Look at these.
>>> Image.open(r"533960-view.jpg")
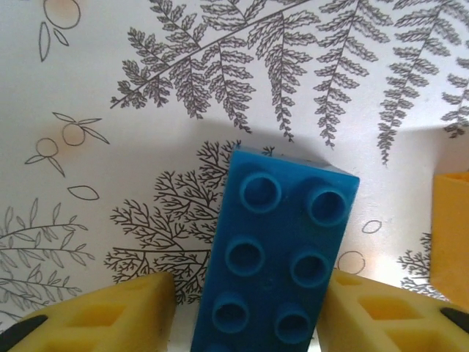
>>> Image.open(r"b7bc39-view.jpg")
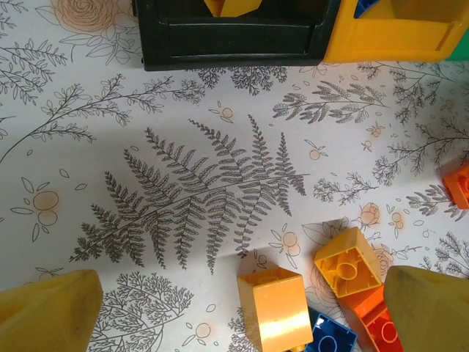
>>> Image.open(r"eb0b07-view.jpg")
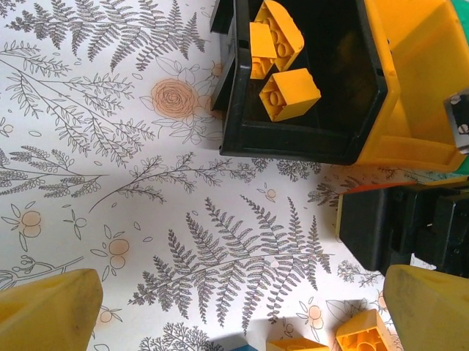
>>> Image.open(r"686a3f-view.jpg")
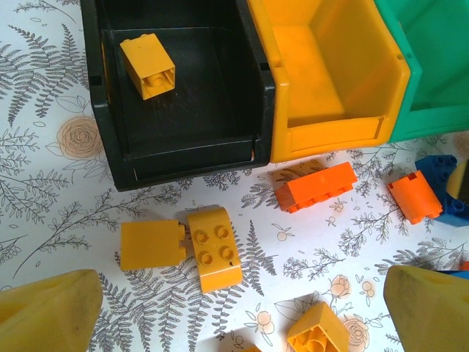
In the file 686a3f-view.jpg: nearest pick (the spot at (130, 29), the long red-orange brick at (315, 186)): The long red-orange brick at (315, 186)
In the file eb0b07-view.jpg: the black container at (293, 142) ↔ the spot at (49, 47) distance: 20.9cm
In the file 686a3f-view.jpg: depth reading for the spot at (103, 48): 18.4cm
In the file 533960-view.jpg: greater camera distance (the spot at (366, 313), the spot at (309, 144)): The spot at (309, 144)
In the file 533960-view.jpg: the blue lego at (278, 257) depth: 7.1cm
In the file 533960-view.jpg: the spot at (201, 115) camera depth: 8.4cm
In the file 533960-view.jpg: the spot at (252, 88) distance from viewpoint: 8.3cm
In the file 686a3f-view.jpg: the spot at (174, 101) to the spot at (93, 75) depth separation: 9.0cm
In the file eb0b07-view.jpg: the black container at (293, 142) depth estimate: 22.2cm
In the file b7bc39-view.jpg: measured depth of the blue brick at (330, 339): 17.8cm
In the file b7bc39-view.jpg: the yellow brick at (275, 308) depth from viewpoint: 15.9cm
